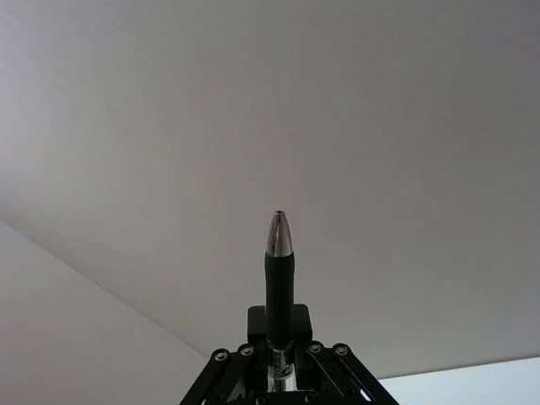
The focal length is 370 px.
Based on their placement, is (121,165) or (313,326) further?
(313,326)

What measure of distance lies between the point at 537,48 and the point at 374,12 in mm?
81

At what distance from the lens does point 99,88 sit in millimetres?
330

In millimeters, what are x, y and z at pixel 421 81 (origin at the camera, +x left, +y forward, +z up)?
(-86, 212, 69)

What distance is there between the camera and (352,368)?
0.424ft

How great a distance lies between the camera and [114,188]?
0.45 meters

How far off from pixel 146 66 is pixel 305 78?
0.430 ft

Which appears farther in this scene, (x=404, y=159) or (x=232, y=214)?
(x=232, y=214)

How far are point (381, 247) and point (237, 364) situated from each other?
0.22m

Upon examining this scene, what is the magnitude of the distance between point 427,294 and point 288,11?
0.27m

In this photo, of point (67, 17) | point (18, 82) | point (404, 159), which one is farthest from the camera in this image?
point (18, 82)

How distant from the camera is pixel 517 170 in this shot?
22.6 centimetres

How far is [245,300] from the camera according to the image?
0.53 metres

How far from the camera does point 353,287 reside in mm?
385

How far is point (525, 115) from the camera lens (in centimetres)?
20.3

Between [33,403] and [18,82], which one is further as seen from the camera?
[33,403]

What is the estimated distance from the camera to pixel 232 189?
352 mm

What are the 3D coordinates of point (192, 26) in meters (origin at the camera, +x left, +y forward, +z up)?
(0.051, 0.246, 0.117)

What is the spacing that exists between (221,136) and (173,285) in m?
0.37

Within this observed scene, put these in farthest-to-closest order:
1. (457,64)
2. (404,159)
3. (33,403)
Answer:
(33,403) → (404,159) → (457,64)

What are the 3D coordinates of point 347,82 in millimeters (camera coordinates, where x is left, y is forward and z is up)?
(-48, 231, 74)

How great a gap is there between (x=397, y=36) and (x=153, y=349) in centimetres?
83.7

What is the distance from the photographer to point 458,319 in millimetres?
352
